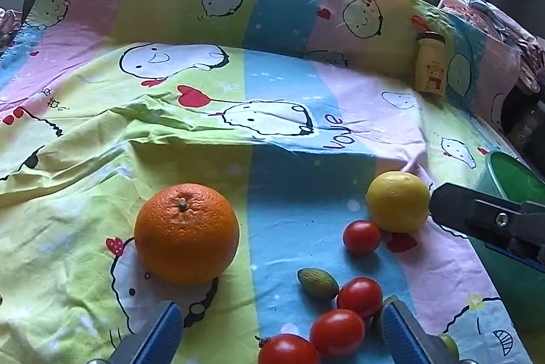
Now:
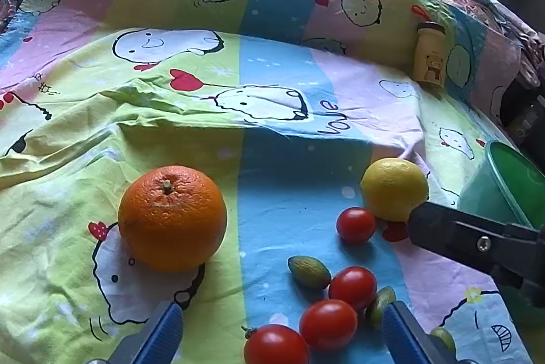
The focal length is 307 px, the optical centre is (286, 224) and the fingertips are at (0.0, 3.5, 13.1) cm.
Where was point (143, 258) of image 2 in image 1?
[159, 272]
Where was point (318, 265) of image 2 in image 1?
[326, 277]
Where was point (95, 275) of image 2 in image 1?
[113, 289]
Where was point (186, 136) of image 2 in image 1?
[196, 153]
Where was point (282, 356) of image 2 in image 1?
out of view
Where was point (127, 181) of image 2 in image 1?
[140, 198]
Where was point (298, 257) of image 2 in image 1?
[306, 269]
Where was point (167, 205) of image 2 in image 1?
[183, 222]
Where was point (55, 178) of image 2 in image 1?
[69, 194]
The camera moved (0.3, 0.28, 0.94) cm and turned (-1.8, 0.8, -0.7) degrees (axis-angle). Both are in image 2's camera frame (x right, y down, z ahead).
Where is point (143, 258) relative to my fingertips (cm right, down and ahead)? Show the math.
In image 1: (159, 272)
Lens distortion: too large to triangulate
Depth by eye ≈ 15.1 cm
Right of the camera ≈ -7.7 cm
Down from the camera ≈ 1.8 cm
From the fingertips = (right, down, depth) - fingertips = (-7.7, 1.8, 15.1) - (0.0, 3.5, 13.1) = (-7.7, -1.7, 2.0) cm
Would the fingertips close on that exact spot? no
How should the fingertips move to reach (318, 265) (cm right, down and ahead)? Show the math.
In image 1: (326, 277)
Lens distortion: small
With the camera's turn undone = (326, 277) rotated by (1.8, -0.8, 0.7) degrees = (321, 267)
Disparity in x = 321 - 318 = 3 px, too small to triangulate
Depth by eye ≈ 19.0 cm
Right of the camera = (x - centre x) × depth / focal length = (318 - 286) × 19.0 / 307 = 2.0 cm
Down from the camera = (y - centre y) × depth / focal length = (265 - 224) × 19.0 / 307 = 2.5 cm
From the fingertips = (right, down, depth) - fingertips = (2.0, 2.5, 19.0) - (0.0, 3.5, 13.1) = (2.0, -1.0, 5.9) cm
Would the fingertips close on that exact spot? no
